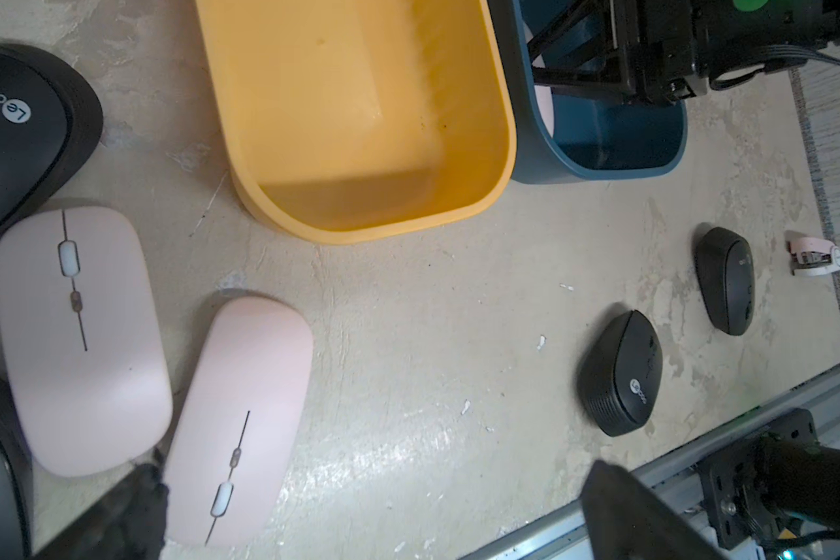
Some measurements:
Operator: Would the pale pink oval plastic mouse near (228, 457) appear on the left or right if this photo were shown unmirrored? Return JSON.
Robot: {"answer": "left"}
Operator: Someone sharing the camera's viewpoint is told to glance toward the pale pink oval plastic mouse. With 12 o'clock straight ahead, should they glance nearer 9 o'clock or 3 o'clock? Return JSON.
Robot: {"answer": "9 o'clock"}
